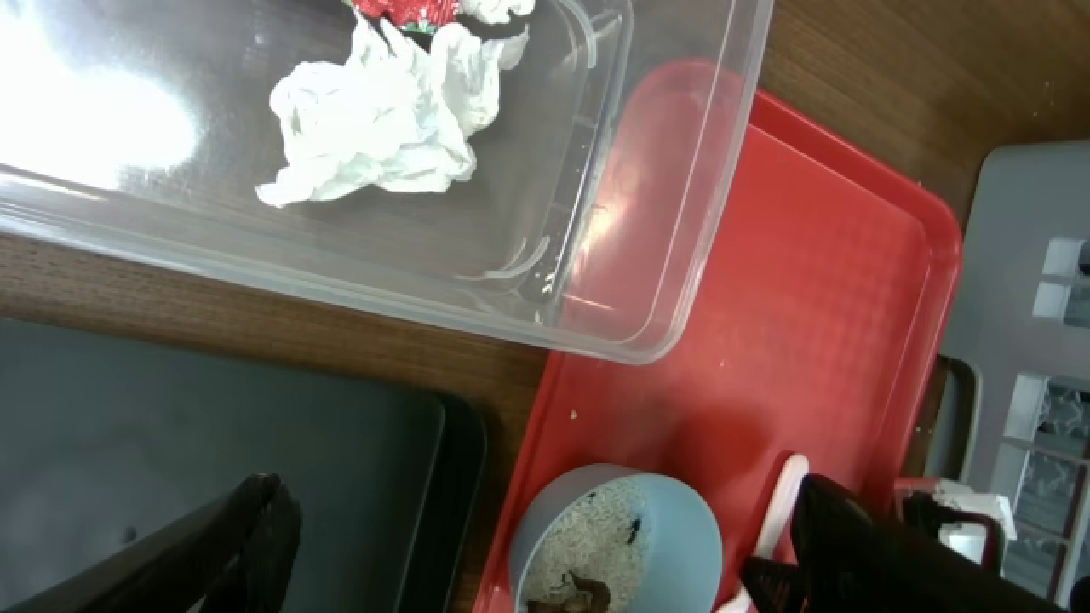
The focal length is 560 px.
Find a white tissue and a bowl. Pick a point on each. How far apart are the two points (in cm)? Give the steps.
White tissue: at (384, 118), depth: about 21.4 cm
Bowl: at (622, 545), depth: about 32.0 cm
Difference in the image plane: about 23.7 cm
Depth difference = 32.0 - 21.4 = 10.6 cm
Distance = sqrt(difference in the image plane^2 + depth difference^2) = sqrt(23.7^2 + 10.6^2) = 26.0 cm
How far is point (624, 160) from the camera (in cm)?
28.3
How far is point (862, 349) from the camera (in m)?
0.393
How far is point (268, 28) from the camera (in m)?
0.229
